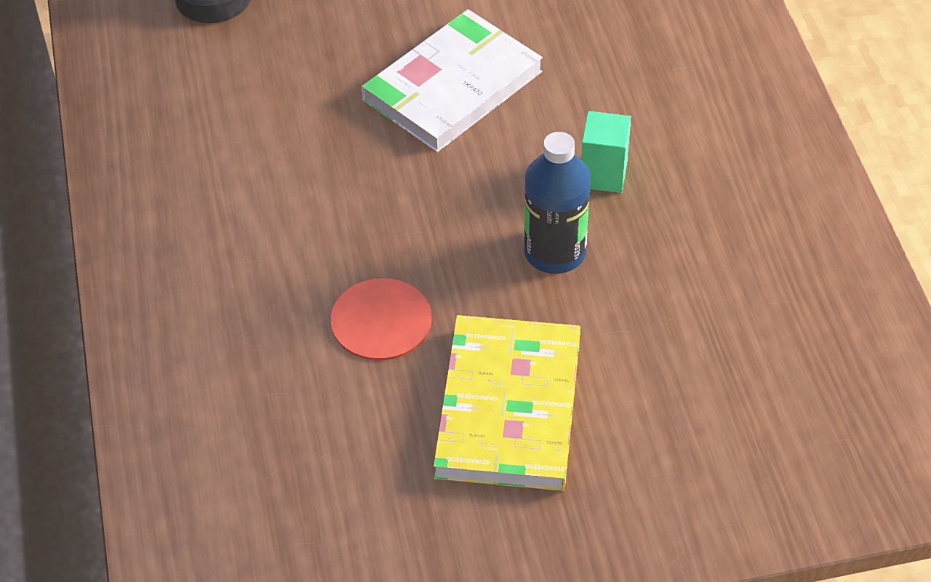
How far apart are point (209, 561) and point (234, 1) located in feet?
2.386

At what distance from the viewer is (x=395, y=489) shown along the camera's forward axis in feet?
5.565

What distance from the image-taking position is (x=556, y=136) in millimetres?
1757

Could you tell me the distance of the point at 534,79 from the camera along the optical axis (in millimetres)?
2034

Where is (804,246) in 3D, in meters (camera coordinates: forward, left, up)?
(1.876, -0.353, 0.047)

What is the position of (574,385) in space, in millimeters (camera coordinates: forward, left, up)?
(1767, -108, -93)

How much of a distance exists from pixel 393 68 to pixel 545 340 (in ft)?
1.363

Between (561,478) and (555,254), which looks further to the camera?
(555,254)

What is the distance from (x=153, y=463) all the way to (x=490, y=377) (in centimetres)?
33.4

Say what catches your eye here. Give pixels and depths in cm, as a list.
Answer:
- block (606, 150): 187.8 cm

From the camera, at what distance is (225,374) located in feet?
5.850

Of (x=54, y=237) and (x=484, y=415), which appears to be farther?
(x=54, y=237)

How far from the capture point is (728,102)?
2.008 metres

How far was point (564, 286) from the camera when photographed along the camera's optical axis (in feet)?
6.059

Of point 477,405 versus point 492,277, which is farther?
point 492,277

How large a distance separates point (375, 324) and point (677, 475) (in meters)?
0.342

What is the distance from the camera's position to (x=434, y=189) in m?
1.932

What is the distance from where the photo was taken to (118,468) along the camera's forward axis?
171.6 centimetres
